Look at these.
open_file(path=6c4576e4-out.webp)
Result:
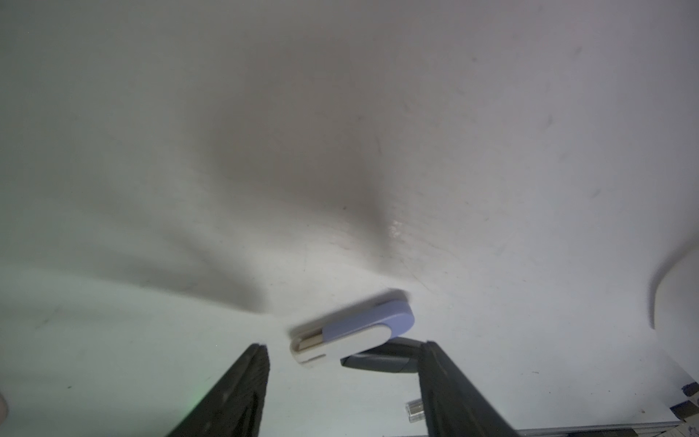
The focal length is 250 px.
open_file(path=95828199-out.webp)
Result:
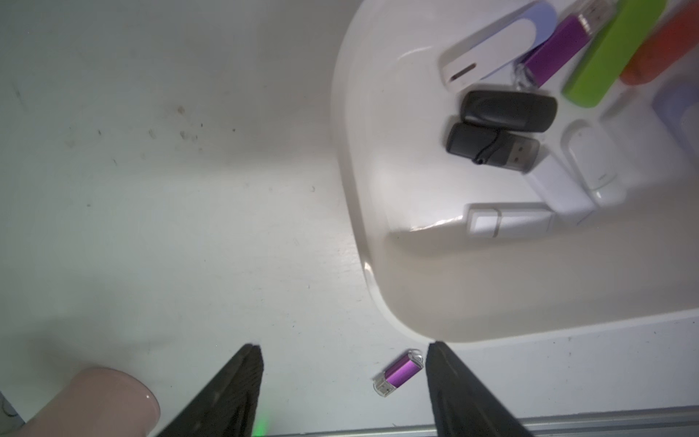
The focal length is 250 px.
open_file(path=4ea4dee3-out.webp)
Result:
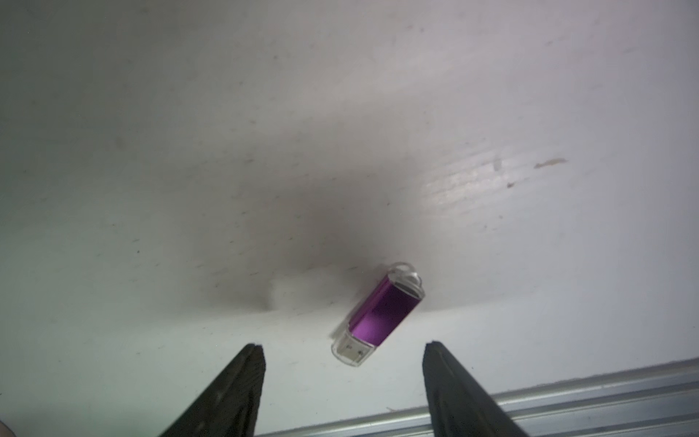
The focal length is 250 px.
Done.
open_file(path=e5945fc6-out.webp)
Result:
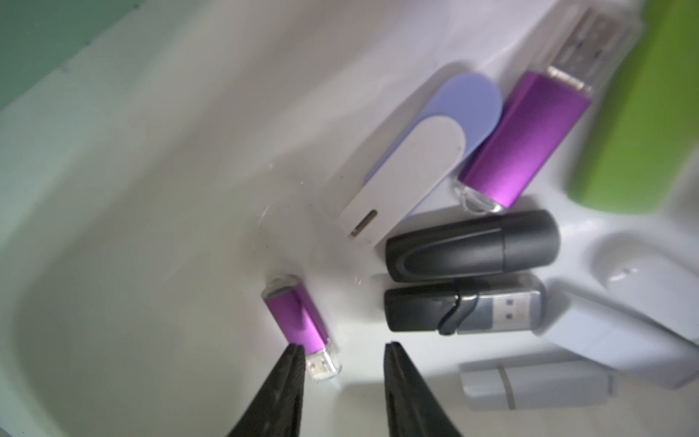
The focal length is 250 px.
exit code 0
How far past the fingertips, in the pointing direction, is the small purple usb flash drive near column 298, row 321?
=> 1.9 cm
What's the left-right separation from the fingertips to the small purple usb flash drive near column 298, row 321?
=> left: 2.3 cm
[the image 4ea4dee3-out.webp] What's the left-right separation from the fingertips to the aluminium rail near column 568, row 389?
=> right: 11.9 cm
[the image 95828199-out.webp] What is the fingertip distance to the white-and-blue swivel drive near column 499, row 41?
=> 17.5 cm
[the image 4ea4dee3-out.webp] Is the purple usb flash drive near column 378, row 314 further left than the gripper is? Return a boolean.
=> false
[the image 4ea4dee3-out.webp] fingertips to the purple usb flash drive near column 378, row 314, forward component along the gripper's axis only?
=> 1.3 cm
